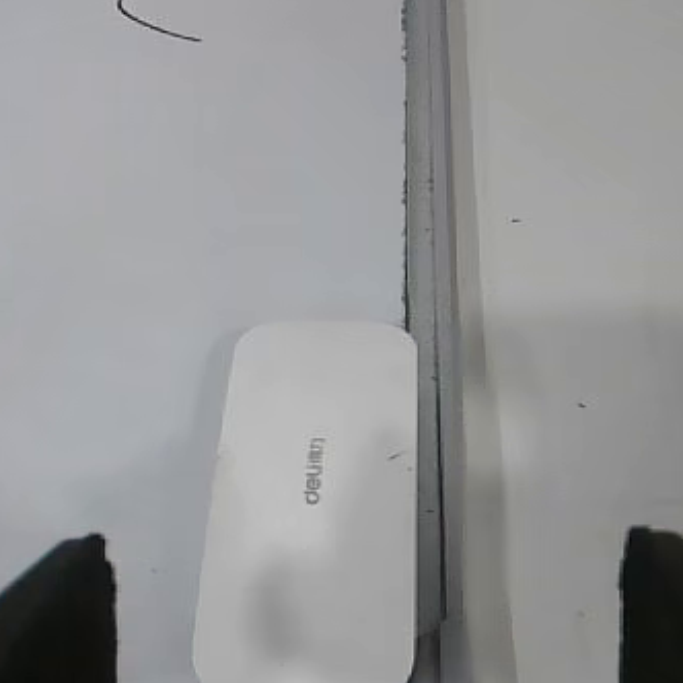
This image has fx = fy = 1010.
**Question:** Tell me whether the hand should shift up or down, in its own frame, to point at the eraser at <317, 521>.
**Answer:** down

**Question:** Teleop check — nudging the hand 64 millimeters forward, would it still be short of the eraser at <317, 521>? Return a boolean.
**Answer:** true

